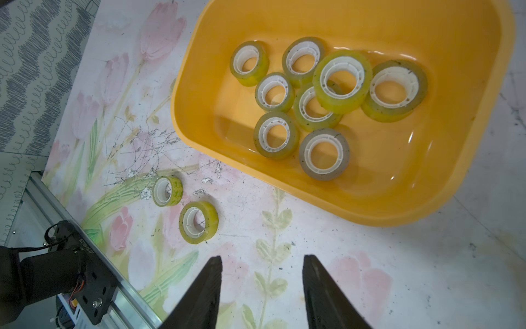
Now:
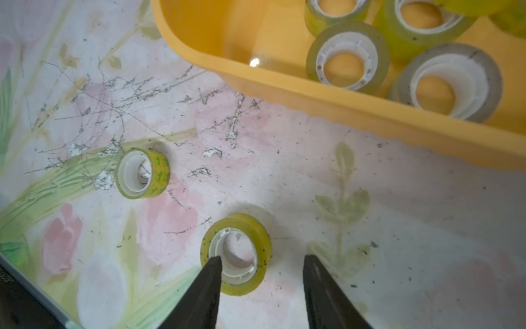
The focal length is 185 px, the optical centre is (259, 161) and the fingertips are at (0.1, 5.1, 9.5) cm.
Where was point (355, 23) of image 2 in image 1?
[280, 112]
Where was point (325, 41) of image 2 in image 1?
[264, 120]
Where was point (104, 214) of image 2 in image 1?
[145, 214]
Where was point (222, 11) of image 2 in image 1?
[214, 96]
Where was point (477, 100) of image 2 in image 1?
[339, 161]
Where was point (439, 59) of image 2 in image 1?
[321, 136]
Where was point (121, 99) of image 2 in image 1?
[158, 143]
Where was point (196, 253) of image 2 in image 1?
[195, 243]
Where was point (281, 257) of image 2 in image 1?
[242, 248]
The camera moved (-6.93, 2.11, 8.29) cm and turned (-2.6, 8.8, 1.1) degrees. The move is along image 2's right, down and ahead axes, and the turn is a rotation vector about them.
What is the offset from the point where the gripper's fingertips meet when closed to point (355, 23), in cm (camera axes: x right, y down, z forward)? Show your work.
In image 1: (280, 112)
Lens distortion: small
Corrected for the turn = (280, 112) rotated by (2.6, -8.8, -1.1) degrees = (251, 103)
Parallax in x = 251 - 355 = -104 px
Pixels from centre = 251 - 259 = -8 px
Depth = (focal length × move right - pixels from centre × move ahead) / parallax = (185 × (-6.93) - (-8) × 8.29) / (-104) = (-1282.05 - (-66.32)) / (-104) = -1215.73 / (-104) = 11.7 cm
Right of the camera ≈ 6.1 cm
Down from the camera ≈ -8.2 cm
From the fingertips = (right, down, depth) - fingertips = (6.1, -8.2, 11.7) - (0.1, 5.1, 9.5) = (6.0, -13.3, 2.2) cm
Between the fingers? no
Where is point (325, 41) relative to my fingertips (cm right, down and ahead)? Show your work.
In image 1: (264, 120)
Lens distortion: small
Corrected for the turn = (264, 120) rotated by (2.6, -8.8, -1.1) degrees = (234, 111)
Parallax in x = 234 - 325 = -91 px
Pixels from centre = 234 - 259 = -25 px
Depth = (focal length × move right - pixels from centre × move ahead) / parallax = (185 × (-6.93) - (-25) × 8.29) / (-91) = (-1282.05 - (-207.25)) / (-91) = -1074.8 / (-91) = 11.8 cm
Right of the camera ≈ 4.2 cm
Down from the camera ≈ -7.2 cm
From the fingertips = (right, down, depth) - fingertips = (4.2, -7.2, 11.8) - (0.1, 5.1, 9.5) = (4.1, -12.3, 2.3) cm
Between the fingers? no
